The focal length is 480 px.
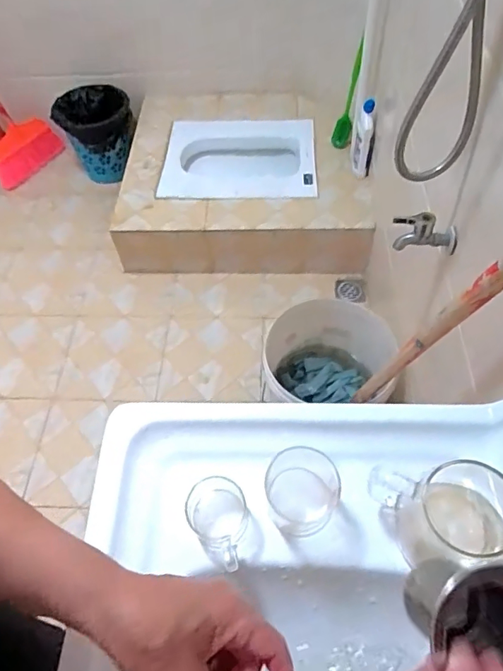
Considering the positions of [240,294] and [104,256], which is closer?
[240,294]

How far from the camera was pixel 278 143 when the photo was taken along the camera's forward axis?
1847 mm

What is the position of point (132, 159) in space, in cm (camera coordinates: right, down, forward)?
(-44.4, -65.7, 180.6)

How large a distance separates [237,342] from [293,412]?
1072 millimetres

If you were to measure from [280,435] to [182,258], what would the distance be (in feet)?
4.110

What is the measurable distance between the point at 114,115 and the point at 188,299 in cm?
75.2

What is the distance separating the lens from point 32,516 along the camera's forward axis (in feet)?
1.058

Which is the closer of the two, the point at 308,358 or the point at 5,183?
the point at 308,358

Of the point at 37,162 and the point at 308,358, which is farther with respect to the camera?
the point at 37,162

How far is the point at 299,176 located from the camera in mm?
1640

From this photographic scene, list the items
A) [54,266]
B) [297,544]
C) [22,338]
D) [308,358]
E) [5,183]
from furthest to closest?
1. [5,183]
2. [54,266]
3. [22,338]
4. [308,358]
5. [297,544]

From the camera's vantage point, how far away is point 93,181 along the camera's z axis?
2.013 m

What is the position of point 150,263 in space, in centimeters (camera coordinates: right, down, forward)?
(-35.2, -25.4, 169.6)

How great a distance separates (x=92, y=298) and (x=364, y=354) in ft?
3.148

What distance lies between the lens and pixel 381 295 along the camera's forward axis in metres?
1.494

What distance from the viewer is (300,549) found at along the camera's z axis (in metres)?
0.460

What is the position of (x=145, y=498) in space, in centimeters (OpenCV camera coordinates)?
(-10.6, 16.2, 48.3)

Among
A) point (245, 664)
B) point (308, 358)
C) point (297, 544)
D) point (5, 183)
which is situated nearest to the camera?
point (245, 664)

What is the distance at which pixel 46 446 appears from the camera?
1.410 meters

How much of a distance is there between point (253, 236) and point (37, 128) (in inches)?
46.05

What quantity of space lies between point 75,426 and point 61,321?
394 mm

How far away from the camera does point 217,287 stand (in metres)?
1.665

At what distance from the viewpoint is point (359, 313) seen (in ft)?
3.914
